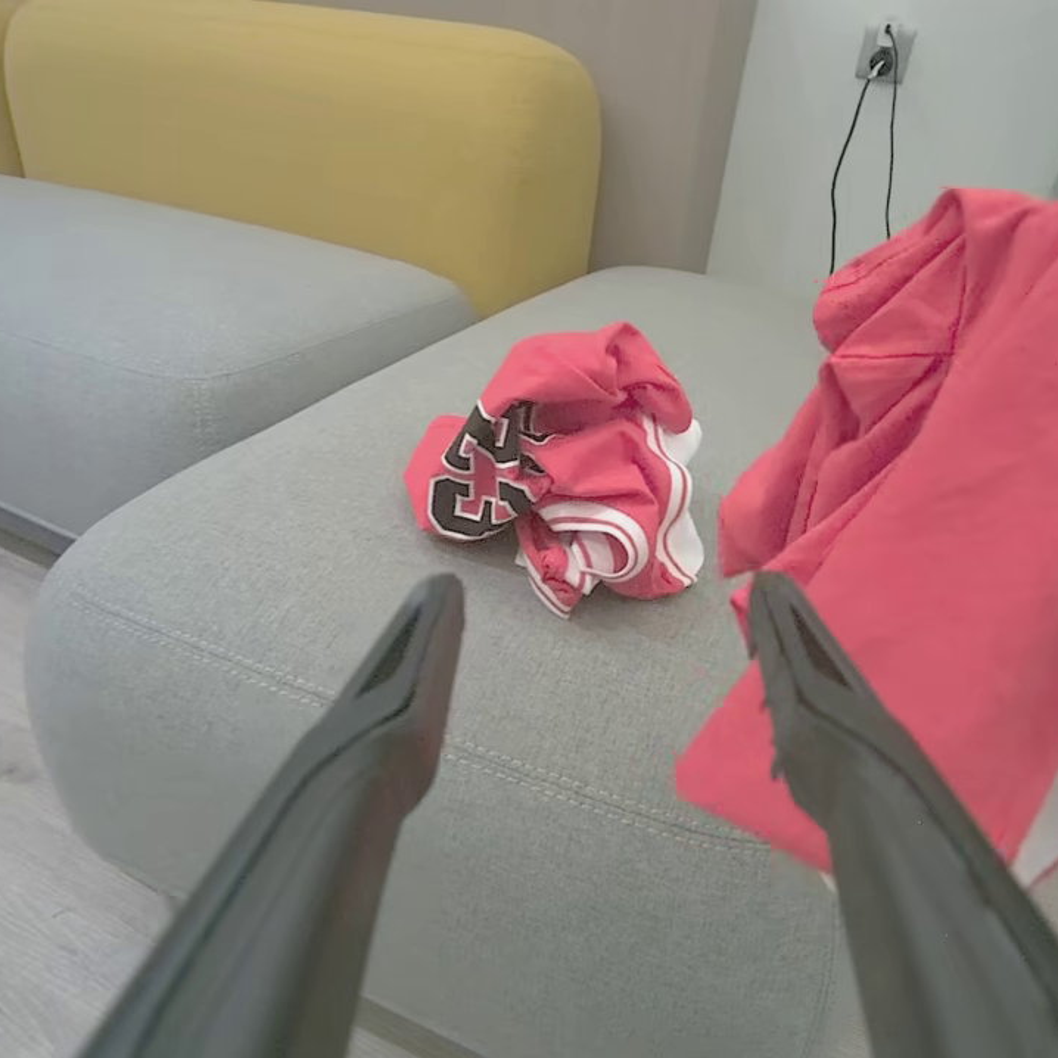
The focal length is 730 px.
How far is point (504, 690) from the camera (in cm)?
38.9
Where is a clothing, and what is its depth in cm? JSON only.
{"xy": [560, 461], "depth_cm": 39.6}
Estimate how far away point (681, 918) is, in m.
0.350
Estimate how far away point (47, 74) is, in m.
1.307
